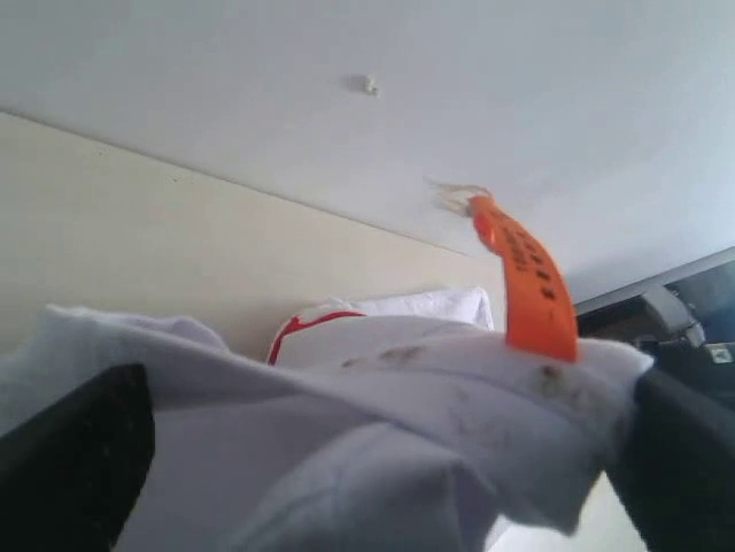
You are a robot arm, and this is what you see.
I want to know how far the spot at pixel (82, 508) is from the camera. [inches]
~3.7 inches
How much more distant than the spot at pixel (720, 27) is the spot at pixel (379, 262)? [inches]
~7.5 inches
What's the distance between the spot at pixel (699, 533) and the spot at pixel (196, 204)? [inches]
~13.6 inches
i need the depth for the spot at pixel (196, 204)
[inches]
~15.0 inches
is the camera less than 7 inches away from the spot at pixel (340, 108)
Nope
The spot at pixel (315, 298): how much farther than the spot at pixel (699, 533)? [inches]
~14.2 inches
